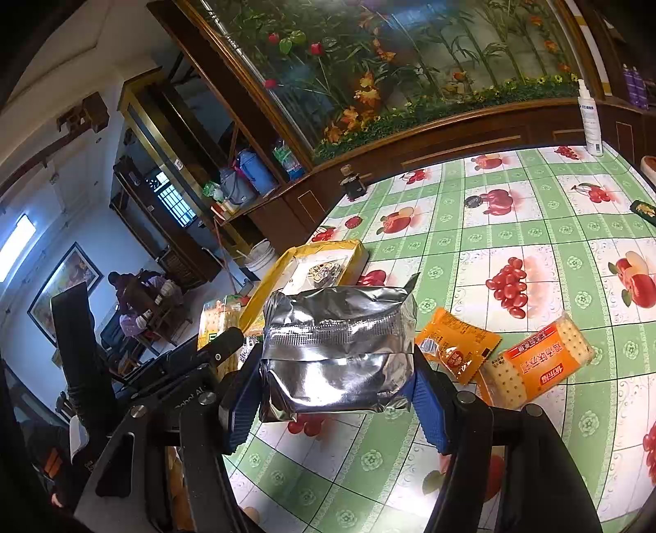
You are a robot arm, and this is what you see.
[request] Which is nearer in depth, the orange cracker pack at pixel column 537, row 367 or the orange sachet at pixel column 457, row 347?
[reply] That would be the orange cracker pack.
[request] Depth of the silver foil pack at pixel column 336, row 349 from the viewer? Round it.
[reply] 0.10 meters from the camera.
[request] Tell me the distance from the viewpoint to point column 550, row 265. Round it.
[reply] Somewhere near 0.23 meters.
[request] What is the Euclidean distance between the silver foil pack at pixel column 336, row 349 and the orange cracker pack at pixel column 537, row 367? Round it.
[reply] I'd say 0.19 meters.
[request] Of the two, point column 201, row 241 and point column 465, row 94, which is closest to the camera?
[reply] That would be point column 465, row 94.
